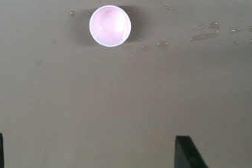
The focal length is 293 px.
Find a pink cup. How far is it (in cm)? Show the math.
Position in the image: (110, 25)
Opposite edges: (89, 26), (131, 26)
Size in the image = 131 - 89 = 42 px
Physical size ~ 7.9 cm
Depth = focal length * physical size / size in the image = 293 * 7.9 / 42 = 55.1 cm
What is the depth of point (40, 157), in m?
0.702
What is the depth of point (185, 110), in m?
0.653
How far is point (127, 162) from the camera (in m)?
0.690
